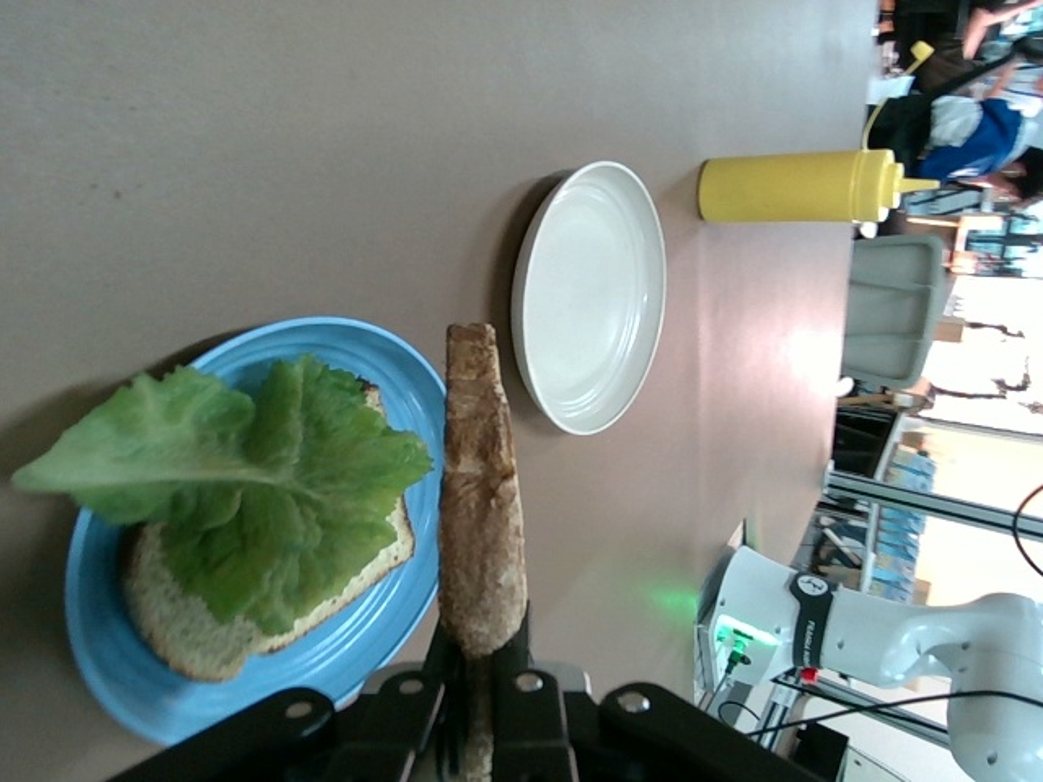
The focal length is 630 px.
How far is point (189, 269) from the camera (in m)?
0.258
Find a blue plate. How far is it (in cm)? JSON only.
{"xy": [160, 704], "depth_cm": 26.2}
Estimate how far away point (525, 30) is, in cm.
39.7
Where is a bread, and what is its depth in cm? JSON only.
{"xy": [207, 650], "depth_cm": 27.6}
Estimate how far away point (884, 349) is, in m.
2.037
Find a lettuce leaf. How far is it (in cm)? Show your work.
Pixel: (277, 487)
Opposite edges: (121, 389), (374, 556)
Apparent size = sqrt((374 - 121)^2 + (556 - 389)^2) = 303 px
True size: about 12.3 cm
Distance from the camera = focal length * true size / apparent size = 630 * 12.3 / 303 = 25.6 cm
